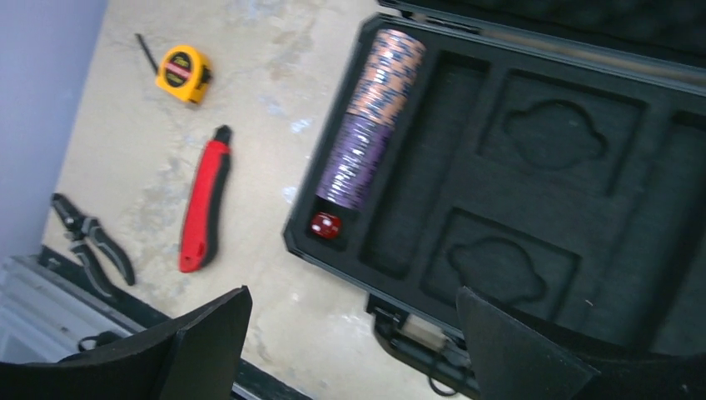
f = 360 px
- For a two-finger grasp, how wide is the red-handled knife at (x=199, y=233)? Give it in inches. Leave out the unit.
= 1.2
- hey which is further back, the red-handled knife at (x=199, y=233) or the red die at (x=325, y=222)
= red-handled knife
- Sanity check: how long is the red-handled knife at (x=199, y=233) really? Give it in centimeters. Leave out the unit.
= 14.8
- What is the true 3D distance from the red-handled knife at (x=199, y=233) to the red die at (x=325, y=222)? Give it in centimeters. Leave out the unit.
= 15.7
